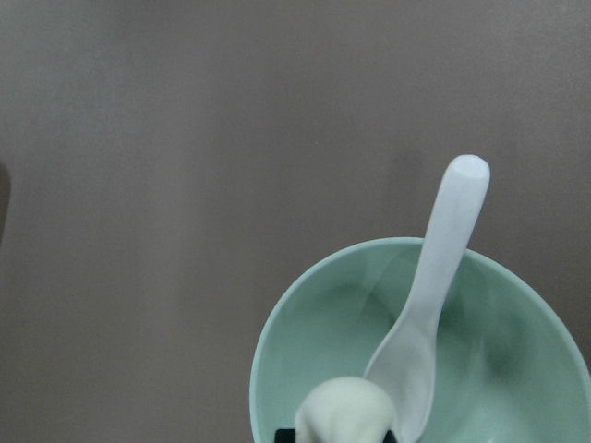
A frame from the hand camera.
1. The surface at [42, 34] — depth? [meters]
~0.372m.
2. Compared to the surface at [345, 420], how much farther from the lens is the surface at [126, 368]? [meters]
~0.129m.
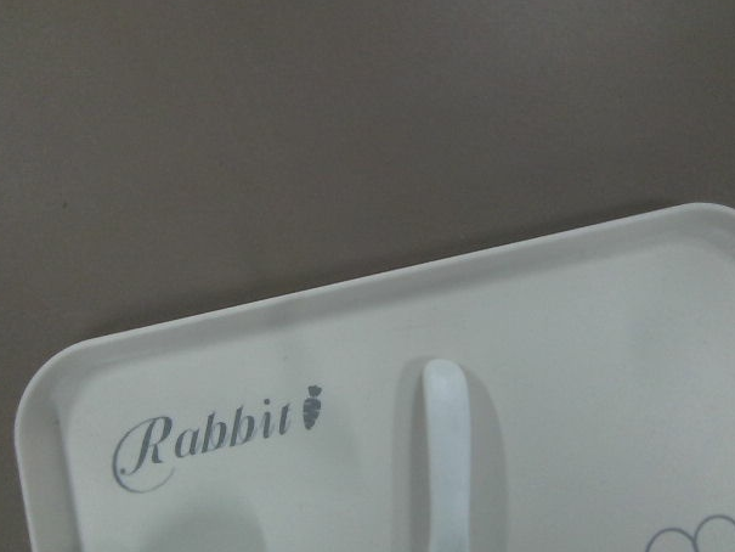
3. The surface at [27, 431] — depth? [meters]
~0.217m.
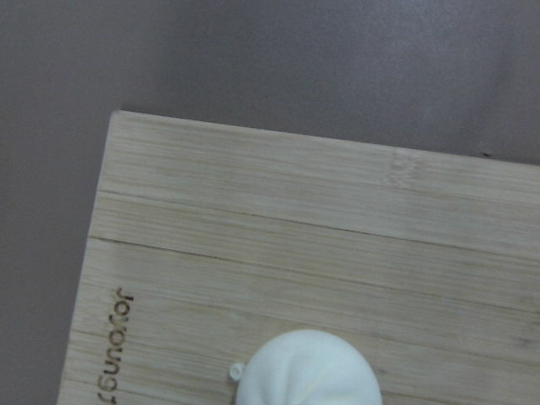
4. The surface at [179, 214] — depth? [meters]
~0.187m.
